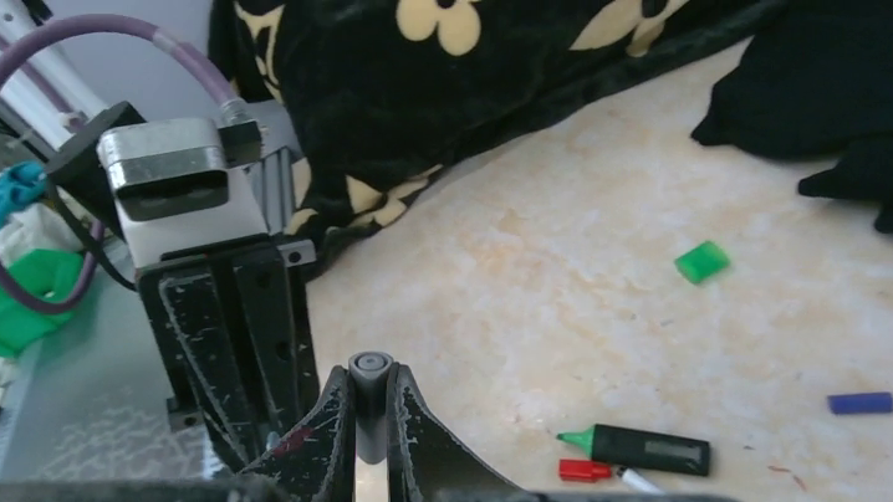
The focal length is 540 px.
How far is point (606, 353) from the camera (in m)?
0.428
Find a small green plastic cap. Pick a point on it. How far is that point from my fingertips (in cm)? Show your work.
Where the fingertips would meet: at (377, 376), depth ≈ 14.9 cm
Small green plastic cap: at (704, 260), depth ≈ 42.2 cm
Forward = object depth − fingertip depth = 42.2 − 14.9 = 27.3 cm
Right of the fingertips ≈ 25.1 cm
Down from the fingertips ≈ -5.3 cm
Straight-line distance = √(forward² + right² + down²) = √(27.3² + 25.1² + (-5.3)²) = 37.5 cm
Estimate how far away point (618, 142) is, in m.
0.550
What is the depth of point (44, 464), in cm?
66.0
